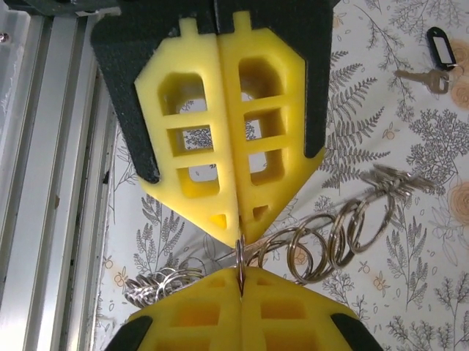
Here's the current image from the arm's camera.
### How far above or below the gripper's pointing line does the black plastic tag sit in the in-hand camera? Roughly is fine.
up: 2 inches

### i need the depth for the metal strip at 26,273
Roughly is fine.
8 inches

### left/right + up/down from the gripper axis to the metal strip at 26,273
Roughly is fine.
left: 6 inches / down: 3 inches

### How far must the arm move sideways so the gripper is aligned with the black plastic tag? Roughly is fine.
right: 8 inches

